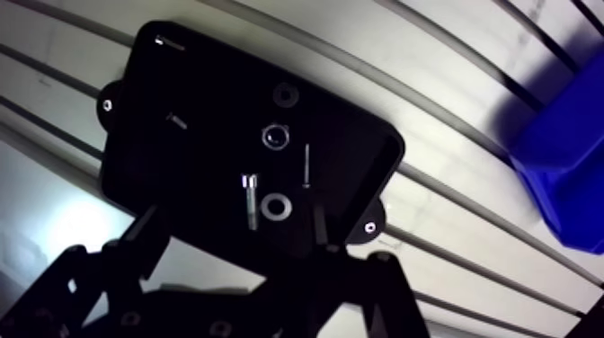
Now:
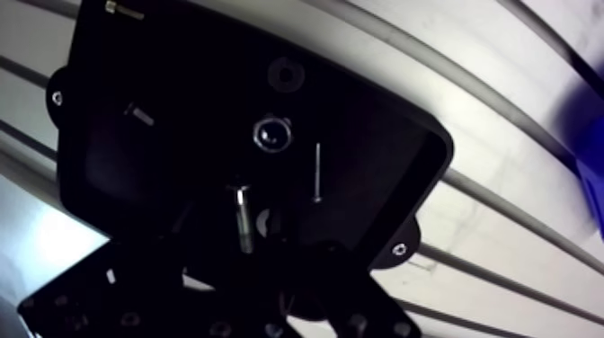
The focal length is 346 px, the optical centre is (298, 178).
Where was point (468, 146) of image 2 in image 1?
[419, 147]
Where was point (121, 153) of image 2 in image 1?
[158, 150]
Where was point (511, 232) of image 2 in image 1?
[462, 217]
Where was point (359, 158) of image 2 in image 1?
[337, 155]
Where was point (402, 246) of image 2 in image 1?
[372, 225]
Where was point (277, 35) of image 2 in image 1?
[280, 67]
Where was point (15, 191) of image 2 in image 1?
[57, 182]
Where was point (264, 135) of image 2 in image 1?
[269, 137]
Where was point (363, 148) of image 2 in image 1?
[340, 148]
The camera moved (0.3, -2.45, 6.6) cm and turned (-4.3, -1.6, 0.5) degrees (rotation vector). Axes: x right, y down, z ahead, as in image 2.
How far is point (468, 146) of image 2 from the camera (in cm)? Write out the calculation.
In image 1: (419, 147)
Lens distortion: too large to triangulate
Estimated depth: about 17.1 cm
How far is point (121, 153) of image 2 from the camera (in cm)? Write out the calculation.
In image 1: (158, 150)
Lens distortion: too large to triangulate
Estimated depth: about 18.1 cm
